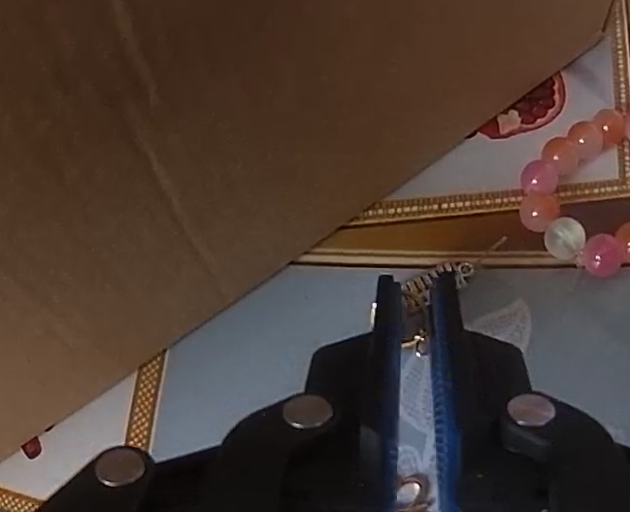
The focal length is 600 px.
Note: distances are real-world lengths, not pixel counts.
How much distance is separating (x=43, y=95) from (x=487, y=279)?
10.6 cm

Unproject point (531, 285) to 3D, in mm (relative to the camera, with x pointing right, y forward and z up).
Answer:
(51, 135, -8)

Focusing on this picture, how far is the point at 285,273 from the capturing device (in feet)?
0.472

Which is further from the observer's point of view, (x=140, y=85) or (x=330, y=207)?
(x=330, y=207)

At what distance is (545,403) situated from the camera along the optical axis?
0.080 meters

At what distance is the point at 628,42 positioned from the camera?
0.164 m

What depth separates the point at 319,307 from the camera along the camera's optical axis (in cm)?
13.9

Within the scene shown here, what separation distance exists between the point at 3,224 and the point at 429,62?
0.086 m

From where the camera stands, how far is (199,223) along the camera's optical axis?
0.108 metres

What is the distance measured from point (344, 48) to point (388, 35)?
10mm

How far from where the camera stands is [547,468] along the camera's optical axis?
71 millimetres

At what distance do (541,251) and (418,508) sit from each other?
0.068 metres

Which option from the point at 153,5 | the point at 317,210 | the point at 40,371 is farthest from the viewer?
the point at 317,210

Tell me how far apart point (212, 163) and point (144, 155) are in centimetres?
1.4

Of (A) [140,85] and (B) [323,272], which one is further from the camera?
(B) [323,272]

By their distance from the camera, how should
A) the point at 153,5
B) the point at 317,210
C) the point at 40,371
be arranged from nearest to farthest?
the point at 153,5 < the point at 40,371 < the point at 317,210

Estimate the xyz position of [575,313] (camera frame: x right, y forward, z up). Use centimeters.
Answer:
(6.0, 13.0, -1.5)

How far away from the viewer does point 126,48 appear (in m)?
0.069

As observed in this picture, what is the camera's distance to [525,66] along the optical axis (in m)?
0.145

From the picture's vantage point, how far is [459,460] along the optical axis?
0.076m

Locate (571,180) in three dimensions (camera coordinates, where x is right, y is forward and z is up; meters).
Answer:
(0.068, 0.146, 0.019)

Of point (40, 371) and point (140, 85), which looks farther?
point (40, 371)
